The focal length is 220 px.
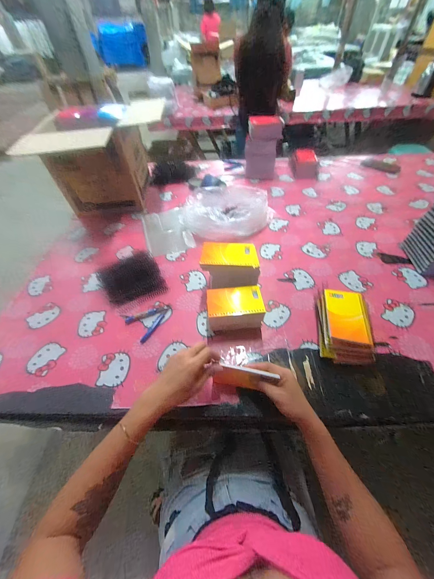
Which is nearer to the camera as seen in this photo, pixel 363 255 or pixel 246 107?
pixel 363 255

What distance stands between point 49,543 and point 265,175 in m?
1.27

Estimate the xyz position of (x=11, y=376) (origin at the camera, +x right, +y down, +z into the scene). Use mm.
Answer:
(-492, 208, 522)

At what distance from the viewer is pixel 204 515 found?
0.41m

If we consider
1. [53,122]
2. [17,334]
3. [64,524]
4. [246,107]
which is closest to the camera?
[64,524]

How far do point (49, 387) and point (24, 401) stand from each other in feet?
0.17

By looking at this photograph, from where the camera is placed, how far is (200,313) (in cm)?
60.3

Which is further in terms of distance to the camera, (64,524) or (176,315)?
(176,315)

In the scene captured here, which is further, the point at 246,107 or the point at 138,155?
the point at 246,107

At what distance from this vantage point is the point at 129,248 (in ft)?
2.61

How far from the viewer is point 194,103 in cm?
221.8

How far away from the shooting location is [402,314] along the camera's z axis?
58.0 centimetres

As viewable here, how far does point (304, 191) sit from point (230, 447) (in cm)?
101.8

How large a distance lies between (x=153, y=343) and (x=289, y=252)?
52.3 centimetres

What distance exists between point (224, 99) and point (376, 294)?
212.7 centimetres

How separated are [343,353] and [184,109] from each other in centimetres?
237.7

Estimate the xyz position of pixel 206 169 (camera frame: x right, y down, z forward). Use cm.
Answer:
(-5.5, -65.0, 118.2)

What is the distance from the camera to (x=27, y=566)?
0.27m

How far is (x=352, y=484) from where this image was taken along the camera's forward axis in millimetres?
363

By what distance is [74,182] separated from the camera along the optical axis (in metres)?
0.82

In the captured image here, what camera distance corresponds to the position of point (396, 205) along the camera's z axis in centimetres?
92.5

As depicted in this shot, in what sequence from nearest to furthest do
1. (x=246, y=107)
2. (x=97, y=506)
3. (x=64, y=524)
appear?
(x=64, y=524) < (x=97, y=506) < (x=246, y=107)

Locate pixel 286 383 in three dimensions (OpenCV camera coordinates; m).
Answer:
(0.131, 0.178, 0.411)
